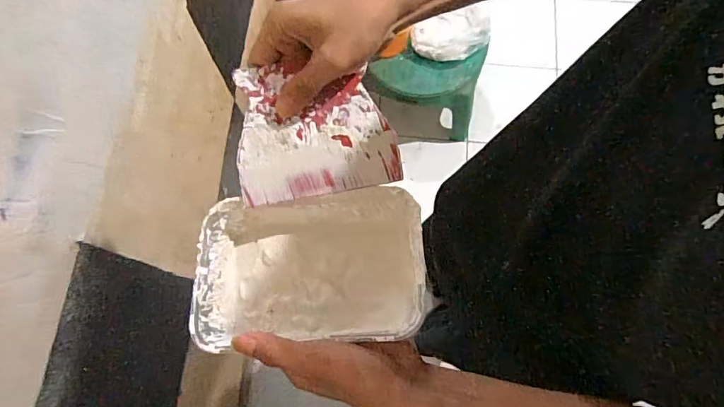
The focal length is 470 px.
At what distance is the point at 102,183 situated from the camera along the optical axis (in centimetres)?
54.0

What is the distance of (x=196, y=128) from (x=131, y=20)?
25.0 cm

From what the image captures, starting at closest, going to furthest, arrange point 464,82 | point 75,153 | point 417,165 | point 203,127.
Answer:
point 75,153
point 203,127
point 464,82
point 417,165

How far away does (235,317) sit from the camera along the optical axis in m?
0.38

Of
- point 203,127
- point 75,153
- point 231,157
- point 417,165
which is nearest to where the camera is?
point 75,153

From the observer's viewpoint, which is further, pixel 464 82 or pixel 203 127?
pixel 464 82

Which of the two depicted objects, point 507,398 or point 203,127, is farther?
point 203,127

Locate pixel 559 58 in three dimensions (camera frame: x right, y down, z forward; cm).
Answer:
(66.9, -49.2, 158.1)

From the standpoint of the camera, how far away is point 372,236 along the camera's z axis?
382 mm

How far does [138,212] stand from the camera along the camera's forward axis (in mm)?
626

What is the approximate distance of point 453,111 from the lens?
1.36 metres

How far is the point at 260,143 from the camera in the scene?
0.36 meters

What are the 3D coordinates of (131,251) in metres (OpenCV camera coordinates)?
(-0.304, 0.063, 0.615)

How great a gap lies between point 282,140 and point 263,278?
114mm

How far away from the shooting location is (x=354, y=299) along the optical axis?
366 mm

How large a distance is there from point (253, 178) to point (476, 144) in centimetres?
121.2

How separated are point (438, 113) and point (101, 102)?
1.10 metres

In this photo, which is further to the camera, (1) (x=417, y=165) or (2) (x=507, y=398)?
(1) (x=417, y=165)

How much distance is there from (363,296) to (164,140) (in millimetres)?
462

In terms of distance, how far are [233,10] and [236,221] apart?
2.769 ft

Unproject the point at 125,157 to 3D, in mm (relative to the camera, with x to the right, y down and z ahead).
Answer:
(-295, -58, 582)

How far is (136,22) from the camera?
571 mm

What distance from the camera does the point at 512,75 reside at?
1.58 m
